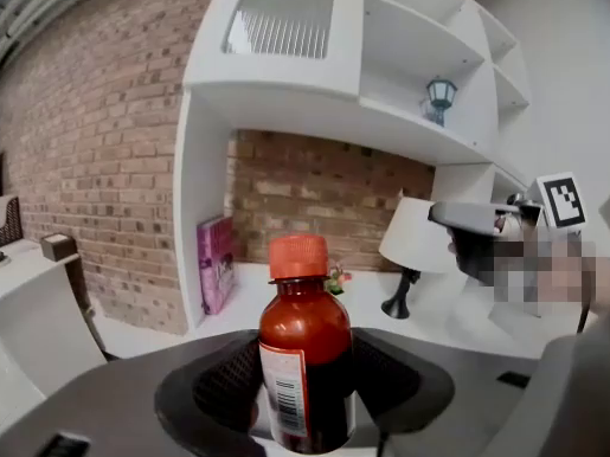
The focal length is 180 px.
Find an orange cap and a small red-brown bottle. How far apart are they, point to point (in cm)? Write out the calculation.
Orange cap: pixel (300, 256), depth ~ 7.9 cm
Small red-brown bottle: pixel (306, 333), depth ~ 7.1 cm
Gap across the image ~ 3.3 cm
Depth gap = 7.9 - 7.1 = 0.8 cm
Straight-line distance = sqrt(gap across the image**2 + depth gap**2) = sqrt(3.3**2 + 0.8**2) = 3.4 cm
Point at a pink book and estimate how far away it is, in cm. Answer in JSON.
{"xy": [216, 232], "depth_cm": 39.5}
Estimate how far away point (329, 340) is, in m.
0.073
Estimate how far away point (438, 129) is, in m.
0.280
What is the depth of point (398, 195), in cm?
63.4
